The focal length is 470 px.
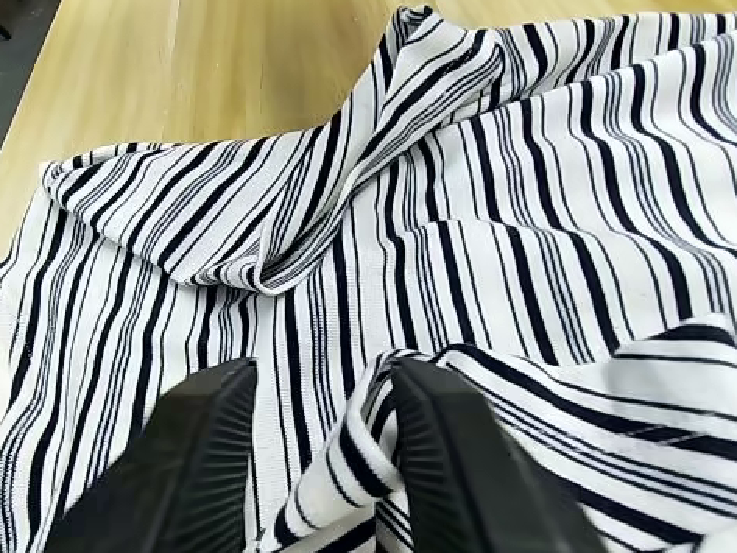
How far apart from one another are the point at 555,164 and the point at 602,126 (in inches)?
0.84

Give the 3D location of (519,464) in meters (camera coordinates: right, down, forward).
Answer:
(0.020, 0.025, 0.062)

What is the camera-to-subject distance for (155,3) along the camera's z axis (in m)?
0.328

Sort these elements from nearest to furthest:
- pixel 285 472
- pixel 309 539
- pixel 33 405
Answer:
1. pixel 309 539
2. pixel 285 472
3. pixel 33 405

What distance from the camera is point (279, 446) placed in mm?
124

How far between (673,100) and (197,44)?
0.792 ft

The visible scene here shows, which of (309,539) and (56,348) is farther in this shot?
(56,348)

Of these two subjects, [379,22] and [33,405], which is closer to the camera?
[33,405]

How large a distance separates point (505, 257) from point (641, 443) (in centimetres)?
6.5

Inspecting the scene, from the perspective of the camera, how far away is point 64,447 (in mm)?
135

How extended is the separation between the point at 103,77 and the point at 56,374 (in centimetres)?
20.4

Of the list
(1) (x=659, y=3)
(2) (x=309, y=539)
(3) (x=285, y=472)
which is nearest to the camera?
(2) (x=309, y=539)

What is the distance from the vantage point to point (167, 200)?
182 mm

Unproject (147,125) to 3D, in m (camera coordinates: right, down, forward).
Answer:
(-0.113, -0.076, 0.246)

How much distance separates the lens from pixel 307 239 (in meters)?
0.164

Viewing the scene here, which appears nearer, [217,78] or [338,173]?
[338,173]

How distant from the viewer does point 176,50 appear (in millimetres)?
286

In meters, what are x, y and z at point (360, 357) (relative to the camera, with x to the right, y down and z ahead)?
(-0.002, 0.024, 0.136)

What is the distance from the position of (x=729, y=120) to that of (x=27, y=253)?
257 mm

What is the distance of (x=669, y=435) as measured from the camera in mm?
96

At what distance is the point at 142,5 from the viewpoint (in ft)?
1.089

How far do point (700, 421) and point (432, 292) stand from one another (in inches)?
2.81

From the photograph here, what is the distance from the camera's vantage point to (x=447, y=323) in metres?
0.137
